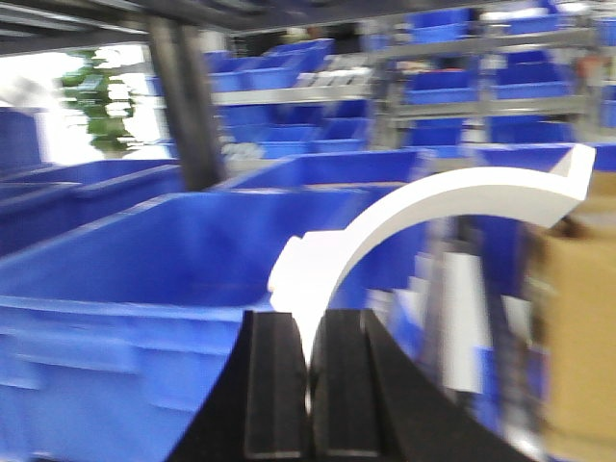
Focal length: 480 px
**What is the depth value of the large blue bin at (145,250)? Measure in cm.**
66.0 centimeters.

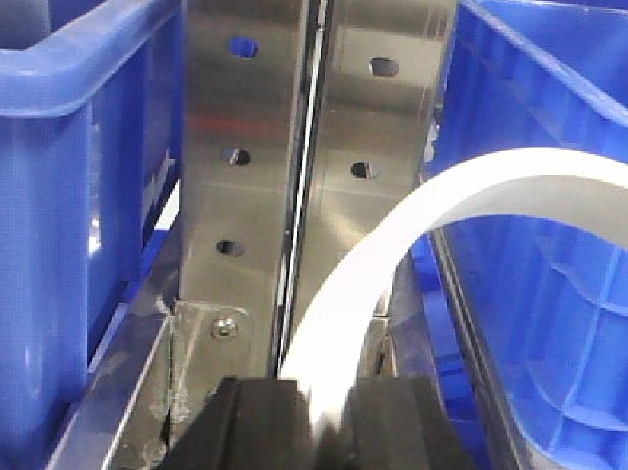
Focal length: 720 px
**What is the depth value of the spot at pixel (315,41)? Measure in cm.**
29.1 centimeters.

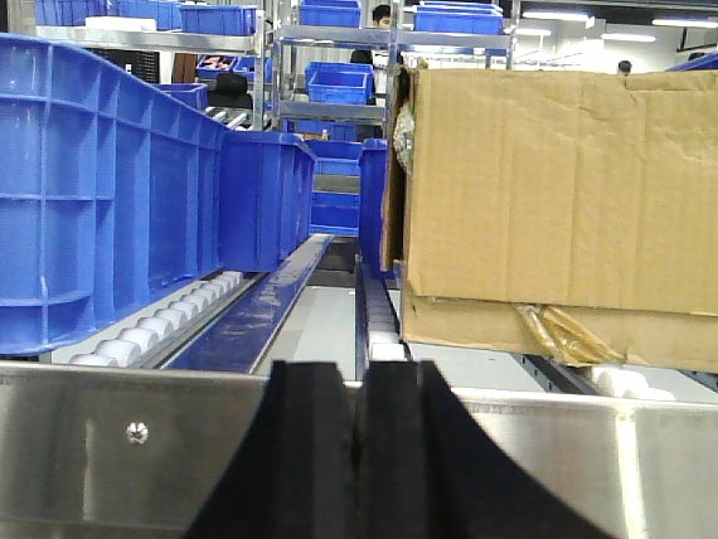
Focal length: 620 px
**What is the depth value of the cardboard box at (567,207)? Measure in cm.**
40.9 centimeters.

